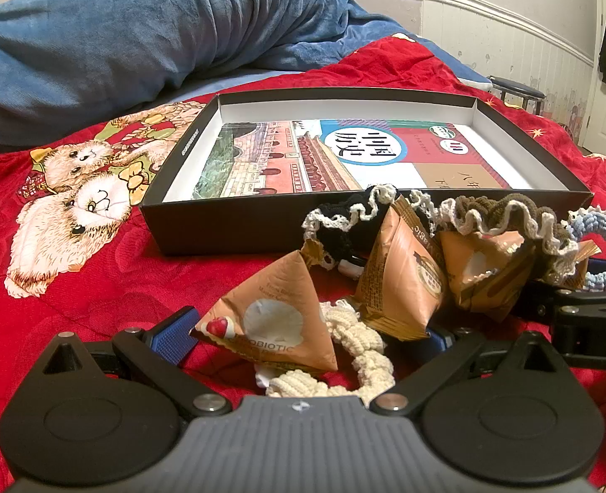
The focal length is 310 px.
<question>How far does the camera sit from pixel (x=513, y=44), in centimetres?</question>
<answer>116 cm</answer>
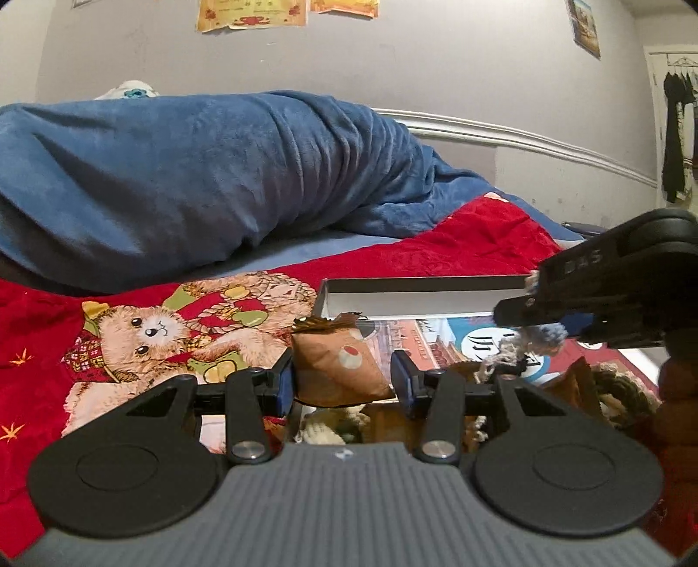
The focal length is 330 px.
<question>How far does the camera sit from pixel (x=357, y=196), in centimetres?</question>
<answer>66 cm</answer>
